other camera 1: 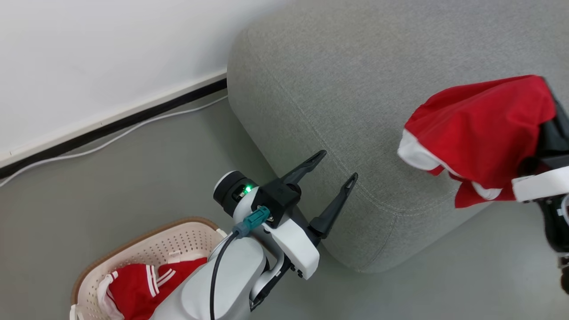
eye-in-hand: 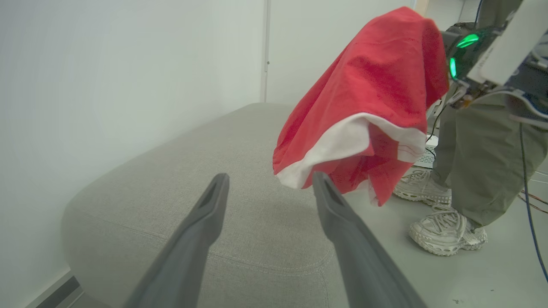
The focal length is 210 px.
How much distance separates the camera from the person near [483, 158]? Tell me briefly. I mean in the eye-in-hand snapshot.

The depth is 21.6 in.

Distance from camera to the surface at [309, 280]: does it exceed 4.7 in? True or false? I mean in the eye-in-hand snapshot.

True

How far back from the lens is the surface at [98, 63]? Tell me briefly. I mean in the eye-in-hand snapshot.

Its depth is about 20.5 in.

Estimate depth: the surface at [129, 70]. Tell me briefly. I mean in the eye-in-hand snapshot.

24.1 in, roughly.

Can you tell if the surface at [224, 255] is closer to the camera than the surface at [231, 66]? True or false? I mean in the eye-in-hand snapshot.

True

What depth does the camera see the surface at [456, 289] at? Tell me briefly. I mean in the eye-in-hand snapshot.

I'd estimate 23.4 in.

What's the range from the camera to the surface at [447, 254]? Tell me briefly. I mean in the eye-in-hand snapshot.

I'd say 27.0 in.

